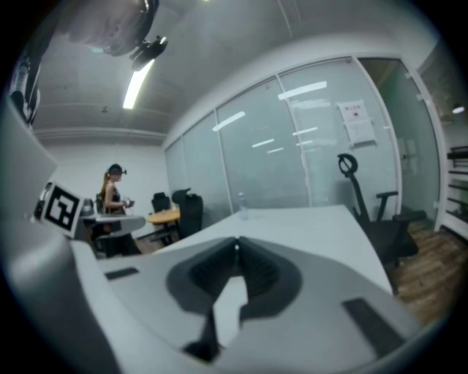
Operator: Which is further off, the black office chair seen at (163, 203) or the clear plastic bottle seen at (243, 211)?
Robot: the black office chair
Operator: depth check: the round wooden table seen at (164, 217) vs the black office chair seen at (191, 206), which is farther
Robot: the round wooden table
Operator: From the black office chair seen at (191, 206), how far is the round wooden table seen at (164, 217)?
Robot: 33.3in
